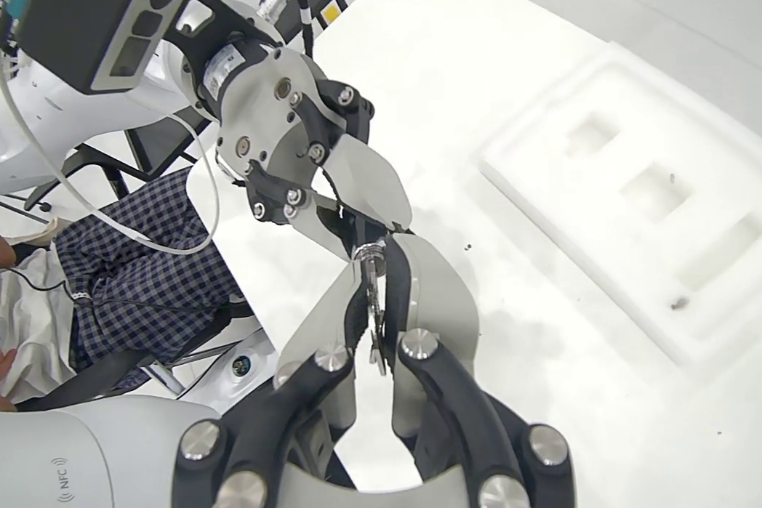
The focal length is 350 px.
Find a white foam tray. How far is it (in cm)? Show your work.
Location: (657, 198)
Edges: (588, 273), (736, 122)
Apparent size = sqrt((736 - 588)^2 + (273 - 122)^2) = 211 px
True size: about 22.2 cm
Distance from the camera = focal length * true size / apparent size = 350 * 22.2 / 211 = 36.8 cm
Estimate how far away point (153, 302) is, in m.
0.649
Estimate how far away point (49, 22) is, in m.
0.108
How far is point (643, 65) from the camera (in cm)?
37.8
